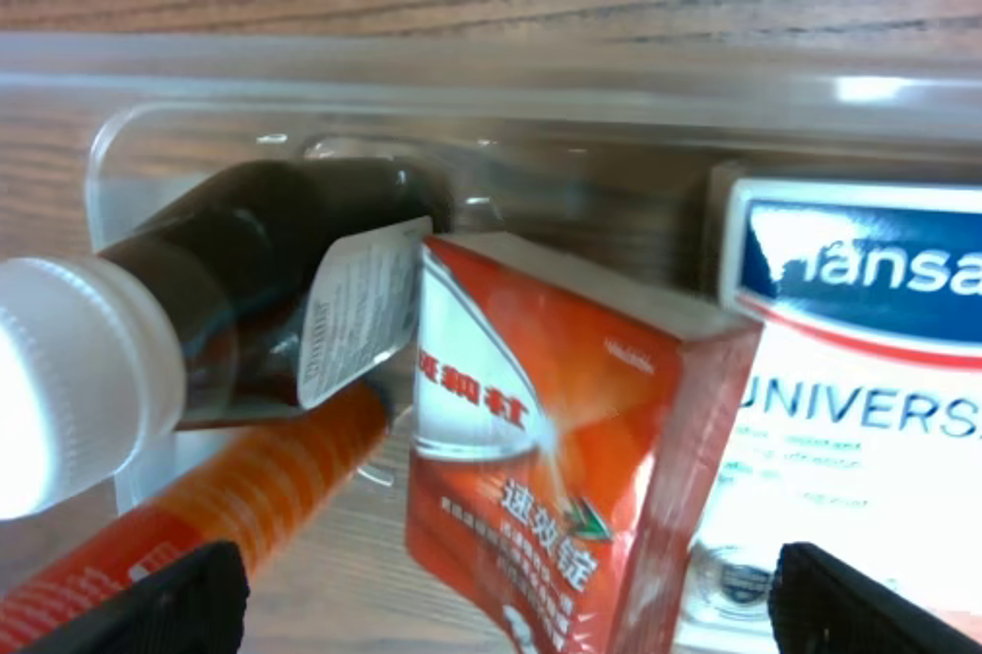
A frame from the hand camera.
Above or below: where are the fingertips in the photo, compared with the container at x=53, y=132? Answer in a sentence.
In the photo, the fingertips are below the container at x=53, y=132.

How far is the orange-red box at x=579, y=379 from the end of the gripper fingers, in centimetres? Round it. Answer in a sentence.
The straight-line distance between the gripper tips and the orange-red box at x=579, y=379 is 4 cm.

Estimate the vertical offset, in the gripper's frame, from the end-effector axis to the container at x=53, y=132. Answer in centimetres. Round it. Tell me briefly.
Move the gripper 5 cm up.

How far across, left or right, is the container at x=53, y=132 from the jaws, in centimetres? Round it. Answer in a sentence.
In the left-right direction, the container at x=53, y=132 is displaced from the claw by 14 cm to the left.

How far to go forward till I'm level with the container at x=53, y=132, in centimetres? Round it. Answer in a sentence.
Moving straight along its axis, the tool tip reaches the level of the container at x=53, y=132 after 13 cm.

